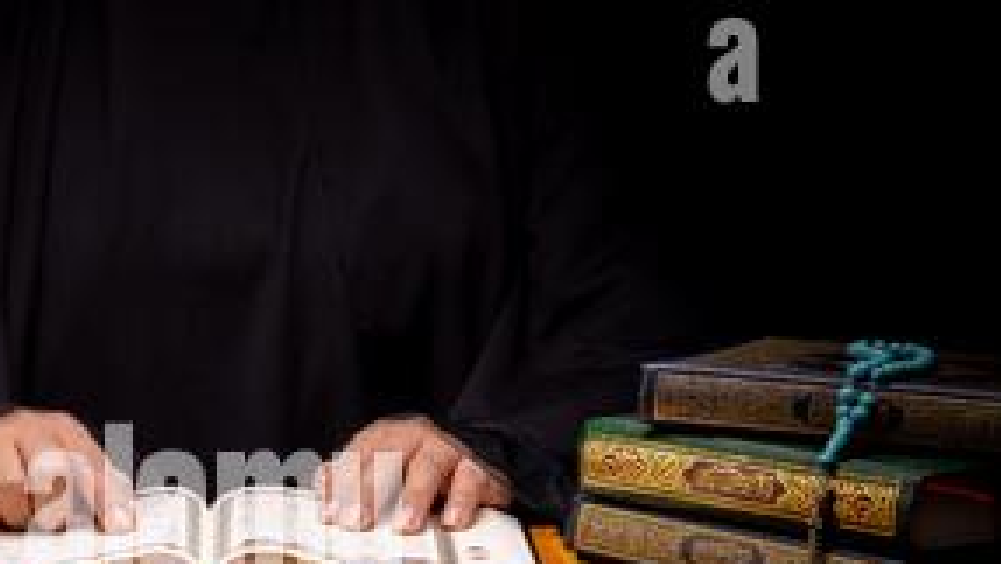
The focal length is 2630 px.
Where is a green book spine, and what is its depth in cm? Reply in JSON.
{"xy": [750, 478], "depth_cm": 138.4}
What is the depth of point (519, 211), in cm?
185.1
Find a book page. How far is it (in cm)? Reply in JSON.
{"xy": [50, 548], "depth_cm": 141.2}
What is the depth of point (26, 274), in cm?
183.7
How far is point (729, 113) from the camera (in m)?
1.87
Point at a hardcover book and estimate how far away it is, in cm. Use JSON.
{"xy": [215, 558], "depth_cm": 138.1}
